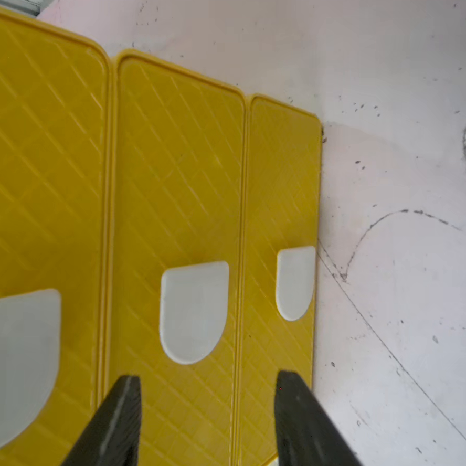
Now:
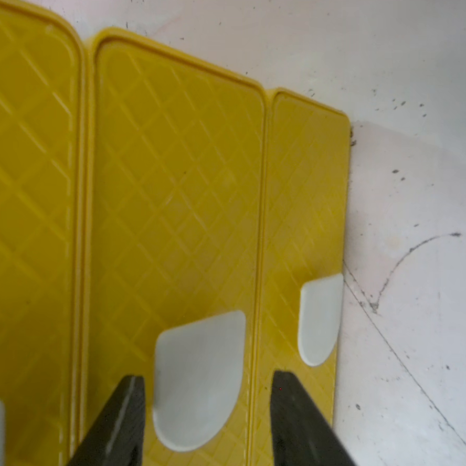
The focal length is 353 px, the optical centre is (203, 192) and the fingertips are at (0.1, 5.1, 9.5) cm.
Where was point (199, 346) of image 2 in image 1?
[193, 285]
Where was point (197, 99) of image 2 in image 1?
[190, 101]
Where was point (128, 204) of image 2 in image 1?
[140, 174]
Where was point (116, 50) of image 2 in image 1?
[132, 64]
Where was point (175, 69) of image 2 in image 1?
[174, 78]
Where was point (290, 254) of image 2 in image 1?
[269, 227]
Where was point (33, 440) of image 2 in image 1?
[77, 333]
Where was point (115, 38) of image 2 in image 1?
[132, 56]
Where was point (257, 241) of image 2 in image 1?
[239, 212]
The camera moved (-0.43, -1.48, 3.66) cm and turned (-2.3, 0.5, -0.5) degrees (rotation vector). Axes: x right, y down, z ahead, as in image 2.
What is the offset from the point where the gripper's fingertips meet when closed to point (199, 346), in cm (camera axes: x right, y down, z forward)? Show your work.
In image 1: (193, 285)
Lens distortion: small
With the camera's turn undone = (193, 285) rotated by (2.3, -0.5, 0.5) degrees = (189, 270)
Parallax in y = 270 - 346 = -76 px
Pixels from centre = 270 - 192 = 78 px
Depth = (focal length * move down - pixels from centre * move ahead) / parallax = (353 * (-1.48) - 78 * 3.66) / (-76) = (-522.44 - 285.48) / (-76) = -807.92 / (-76) = 10.6 cm
Right of the camera ~ -0.1 cm
Down from the camera ~ 4.3 cm
Offset = (right, down, depth) - fingertips = (-0.1, 4.3, 10.6) - (0.1, 5.1, 9.5) = (-0.2, -0.8, 1.1) cm
Between the fingers? maybe
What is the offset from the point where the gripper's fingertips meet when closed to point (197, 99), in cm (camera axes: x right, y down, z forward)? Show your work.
In image 1: (190, 101)
Lens distortion: small, but non-square pixels can throw off triangulation
Depth by eye ~ 10.9 cm
Right of the camera ~ -0.2 cm
Down from the camera ~ -2.7 cm
Offset = (right, down, depth) - fingertips = (-0.2, -2.7, 10.9) - (0.1, 5.1, 9.5) = (-0.3, -7.8, 1.4) cm
Between the fingers? no
